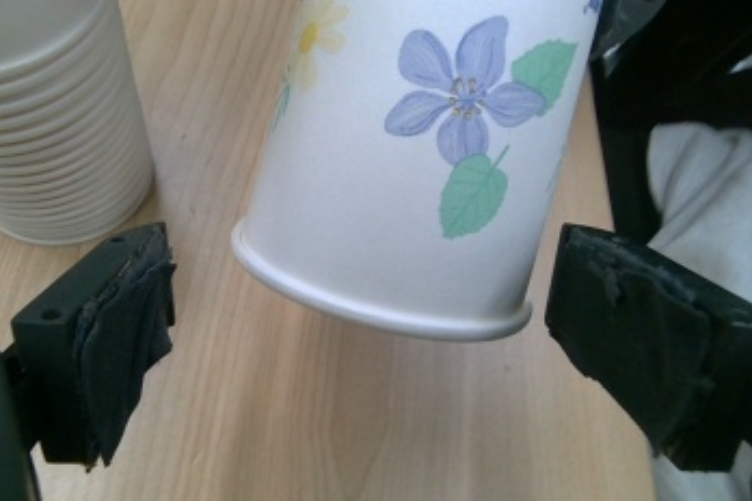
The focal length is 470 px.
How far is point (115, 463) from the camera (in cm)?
16.1
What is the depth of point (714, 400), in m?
0.066
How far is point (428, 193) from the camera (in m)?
0.079
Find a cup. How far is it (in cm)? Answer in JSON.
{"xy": [428, 145], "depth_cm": 7.7}
